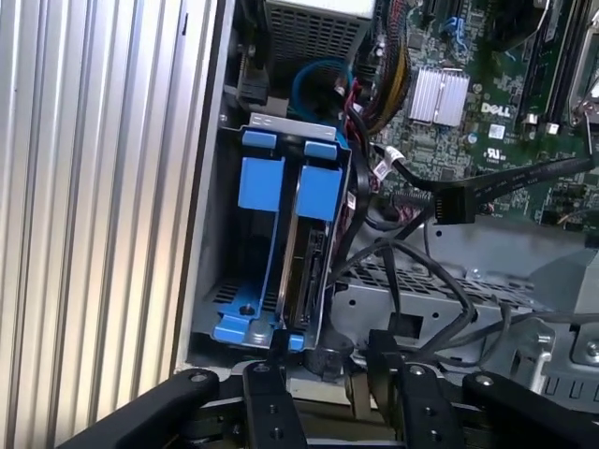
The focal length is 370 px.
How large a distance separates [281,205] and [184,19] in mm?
234

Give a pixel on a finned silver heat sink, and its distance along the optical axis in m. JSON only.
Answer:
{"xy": [437, 93], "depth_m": 0.308}

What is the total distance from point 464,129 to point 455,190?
0.705 feet

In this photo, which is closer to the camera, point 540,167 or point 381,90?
point 540,167

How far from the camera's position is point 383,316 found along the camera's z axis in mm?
261

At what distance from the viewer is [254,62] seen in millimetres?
206

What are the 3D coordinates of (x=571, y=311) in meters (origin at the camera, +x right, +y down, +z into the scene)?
(0.196, 0.060, 0.265)

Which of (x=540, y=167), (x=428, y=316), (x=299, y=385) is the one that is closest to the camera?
(x=540, y=167)

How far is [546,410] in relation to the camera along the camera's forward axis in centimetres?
9.2

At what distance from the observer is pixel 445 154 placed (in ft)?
1.062

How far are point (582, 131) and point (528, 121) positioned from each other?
0.061 m

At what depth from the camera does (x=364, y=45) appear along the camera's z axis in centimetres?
29.8

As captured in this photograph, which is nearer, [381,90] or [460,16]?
[381,90]

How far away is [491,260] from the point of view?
0.352m

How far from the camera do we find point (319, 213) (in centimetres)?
19.2

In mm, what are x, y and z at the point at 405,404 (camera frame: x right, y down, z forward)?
(27, 45, 93)

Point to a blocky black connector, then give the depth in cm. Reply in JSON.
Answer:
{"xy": [449, 207], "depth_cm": 13.7}

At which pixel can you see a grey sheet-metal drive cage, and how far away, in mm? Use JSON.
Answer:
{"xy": [207, 282], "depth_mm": 240}

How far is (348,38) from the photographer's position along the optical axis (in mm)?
198

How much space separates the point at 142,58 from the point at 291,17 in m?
0.205

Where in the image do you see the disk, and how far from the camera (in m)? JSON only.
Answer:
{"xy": [307, 271], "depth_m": 0.202}

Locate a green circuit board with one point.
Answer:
(509, 57)
